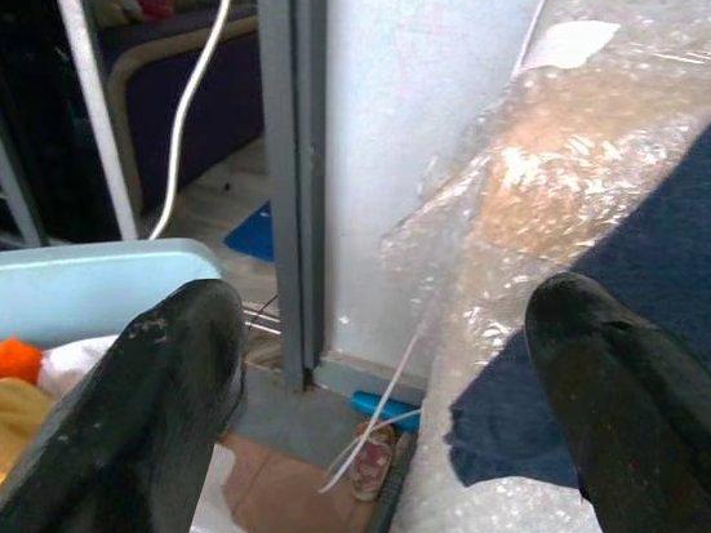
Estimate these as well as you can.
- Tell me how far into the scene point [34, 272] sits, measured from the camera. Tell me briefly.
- Looks like 39.7 centimeters.
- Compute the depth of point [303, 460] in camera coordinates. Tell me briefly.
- Its depth is about 93.0 centimeters.
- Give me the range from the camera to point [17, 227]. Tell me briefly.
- The camera is 113.8 centimeters from point [17, 227].
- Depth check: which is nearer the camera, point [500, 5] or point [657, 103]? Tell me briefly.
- Pretty sure it's point [657, 103].
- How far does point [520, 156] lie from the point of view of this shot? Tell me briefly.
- I'd say 19.2 centimeters.
